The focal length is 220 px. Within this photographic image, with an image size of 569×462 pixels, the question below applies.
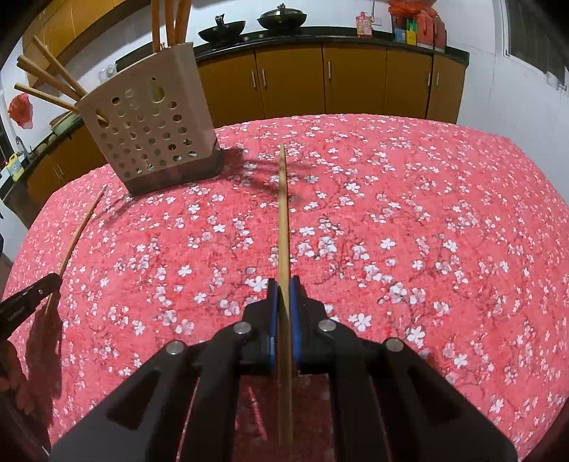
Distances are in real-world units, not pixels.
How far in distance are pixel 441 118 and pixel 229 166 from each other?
1.821 m

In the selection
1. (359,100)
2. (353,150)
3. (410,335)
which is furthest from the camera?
(359,100)

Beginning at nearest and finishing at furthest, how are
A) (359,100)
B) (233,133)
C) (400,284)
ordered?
(400,284) < (233,133) < (359,100)

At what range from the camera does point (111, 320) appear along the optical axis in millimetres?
122

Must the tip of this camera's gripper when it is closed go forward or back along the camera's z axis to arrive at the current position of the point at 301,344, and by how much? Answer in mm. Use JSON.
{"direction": "back", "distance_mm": 58}

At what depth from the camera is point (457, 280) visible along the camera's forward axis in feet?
0.376

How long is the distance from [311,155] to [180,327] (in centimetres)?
20.3

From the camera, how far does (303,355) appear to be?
6.7cm

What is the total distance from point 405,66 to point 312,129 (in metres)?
1.375

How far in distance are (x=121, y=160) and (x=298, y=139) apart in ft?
0.706

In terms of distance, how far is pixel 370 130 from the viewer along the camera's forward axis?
26.1 cm

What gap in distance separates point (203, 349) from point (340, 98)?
145.1 centimetres

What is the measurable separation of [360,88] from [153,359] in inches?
59.10

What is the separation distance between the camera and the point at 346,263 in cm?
13.8

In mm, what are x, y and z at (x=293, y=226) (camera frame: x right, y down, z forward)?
(7, -4, 164)

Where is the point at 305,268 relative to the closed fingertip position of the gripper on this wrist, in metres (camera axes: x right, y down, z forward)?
(0.013, -0.013, 0.010)

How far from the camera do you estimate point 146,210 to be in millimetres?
202

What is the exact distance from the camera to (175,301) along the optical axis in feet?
0.434

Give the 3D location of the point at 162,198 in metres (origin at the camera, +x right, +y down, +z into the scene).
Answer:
(-0.132, -0.036, 0.211)

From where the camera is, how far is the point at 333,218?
0.165 metres

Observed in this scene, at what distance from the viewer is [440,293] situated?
112 millimetres

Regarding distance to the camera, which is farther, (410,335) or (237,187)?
(237,187)

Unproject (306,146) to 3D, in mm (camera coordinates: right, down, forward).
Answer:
(27, -100, 241)

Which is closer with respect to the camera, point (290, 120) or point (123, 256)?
point (123, 256)

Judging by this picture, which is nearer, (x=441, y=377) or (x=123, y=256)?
(x=441, y=377)

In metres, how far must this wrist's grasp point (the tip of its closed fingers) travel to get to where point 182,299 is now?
0.071

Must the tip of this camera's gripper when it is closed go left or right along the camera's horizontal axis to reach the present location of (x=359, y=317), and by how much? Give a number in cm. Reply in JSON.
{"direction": "right", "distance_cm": 4.2}
